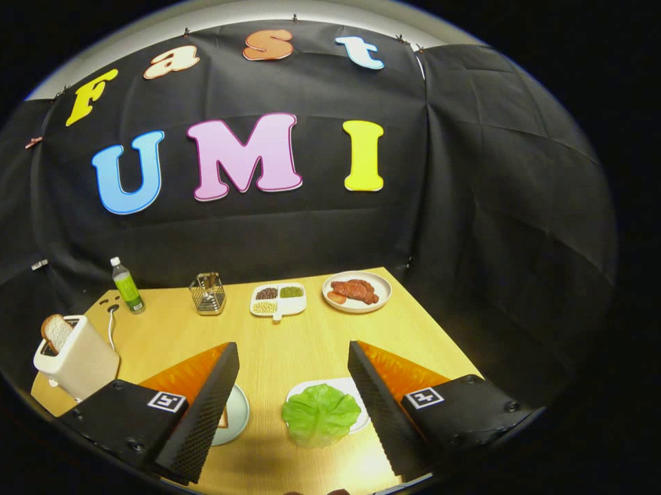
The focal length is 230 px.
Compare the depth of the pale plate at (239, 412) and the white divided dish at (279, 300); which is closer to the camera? The pale plate.
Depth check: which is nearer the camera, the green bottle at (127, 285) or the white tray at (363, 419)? The white tray.
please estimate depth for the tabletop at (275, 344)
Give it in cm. About 44.3 cm.
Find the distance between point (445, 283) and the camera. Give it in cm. About 84.2 cm.
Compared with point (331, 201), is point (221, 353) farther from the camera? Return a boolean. False
